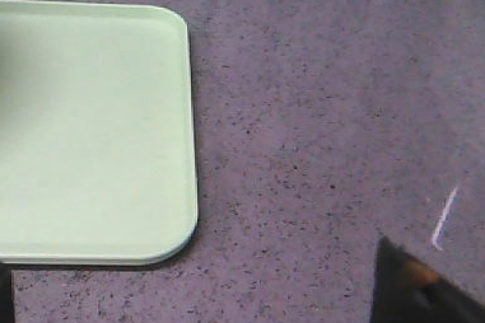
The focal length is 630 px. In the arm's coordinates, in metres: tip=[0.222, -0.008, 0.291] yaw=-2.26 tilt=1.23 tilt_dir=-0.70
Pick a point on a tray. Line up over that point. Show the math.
Tray: at (32, 141)
Where the gripper would land: below the image
Offset right in the image ≈ -0.095 m
Offset up in the image ≈ 0.240 m
Image right, in the arm's axes = (cos(yaw), sin(yaw)) = (cos(-2.26), sin(-2.26)) = (-0.636, -0.772)
Image up, in the arm's axes = (-sin(yaw), cos(yaw)) = (0.772, -0.636)
Move = offset right × image right + offset up × image up = -0.095 × (-0.636, -0.772) + 0.240 × (0.772, -0.636) = (0.246, -0.079) m
Goal = tip + move = (0.222, -0.008) + (0.246, -0.079) = (0.468, -0.087) m
Length of the move = √(0.246² + (-0.079)²) = 0.258 m
Lined up before moving (within 0.02 m)? 0.258 ≥ 0.02, so no
